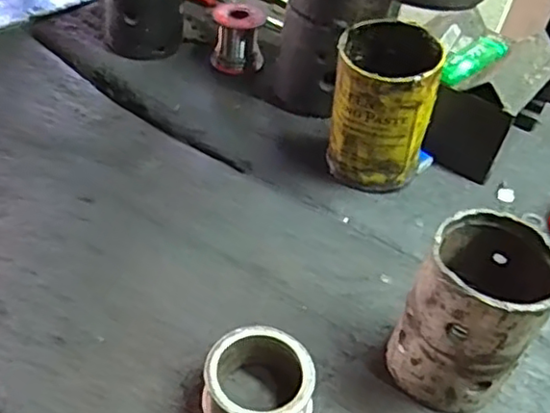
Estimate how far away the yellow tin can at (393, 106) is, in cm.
49.4
